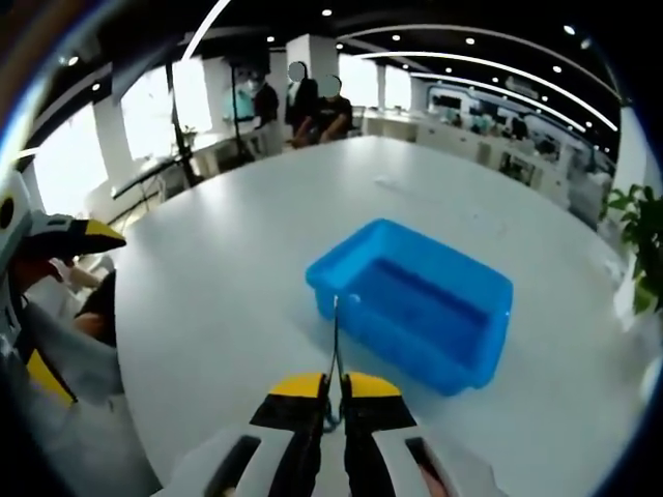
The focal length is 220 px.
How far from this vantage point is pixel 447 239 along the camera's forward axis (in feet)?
0.999

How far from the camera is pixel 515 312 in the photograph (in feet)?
0.648

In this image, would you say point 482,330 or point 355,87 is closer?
point 482,330

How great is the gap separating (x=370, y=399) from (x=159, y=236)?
1.591 ft

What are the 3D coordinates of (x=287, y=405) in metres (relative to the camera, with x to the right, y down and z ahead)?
(-0.017, 0.052, 0.067)

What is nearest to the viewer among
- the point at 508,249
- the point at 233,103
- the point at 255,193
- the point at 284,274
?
the point at 284,274

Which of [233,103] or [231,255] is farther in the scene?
[233,103]

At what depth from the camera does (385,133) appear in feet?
9.102

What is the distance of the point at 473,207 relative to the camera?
39.1 centimetres

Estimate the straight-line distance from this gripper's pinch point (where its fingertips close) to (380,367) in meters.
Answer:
0.065

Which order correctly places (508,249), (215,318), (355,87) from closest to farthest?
(215,318)
(508,249)
(355,87)

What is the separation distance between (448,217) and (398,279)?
0.200 meters

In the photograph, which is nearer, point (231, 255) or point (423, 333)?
point (423, 333)

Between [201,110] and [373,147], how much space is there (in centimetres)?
363.6

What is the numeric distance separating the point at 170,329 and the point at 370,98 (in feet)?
18.030

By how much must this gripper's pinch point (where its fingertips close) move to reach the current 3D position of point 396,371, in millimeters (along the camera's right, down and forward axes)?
(49, 30, 42)

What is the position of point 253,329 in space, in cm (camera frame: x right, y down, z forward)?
(-8.1, 6.5, 20.2)

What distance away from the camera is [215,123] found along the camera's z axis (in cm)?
280.3

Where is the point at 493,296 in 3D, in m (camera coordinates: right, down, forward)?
(0.164, 0.033, 0.181)

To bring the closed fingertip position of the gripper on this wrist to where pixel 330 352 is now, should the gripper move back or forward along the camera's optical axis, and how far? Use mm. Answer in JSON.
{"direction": "forward", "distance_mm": 59}

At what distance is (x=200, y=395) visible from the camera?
0.146 m

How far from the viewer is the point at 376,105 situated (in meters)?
4.132

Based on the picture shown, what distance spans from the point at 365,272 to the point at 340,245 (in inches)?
2.23

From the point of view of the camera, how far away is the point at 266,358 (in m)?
0.180

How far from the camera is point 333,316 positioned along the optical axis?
19.7cm

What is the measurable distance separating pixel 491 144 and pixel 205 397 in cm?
286.9

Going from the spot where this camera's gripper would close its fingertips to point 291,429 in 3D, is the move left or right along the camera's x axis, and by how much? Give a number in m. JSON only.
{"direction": "left", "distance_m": 0.017}
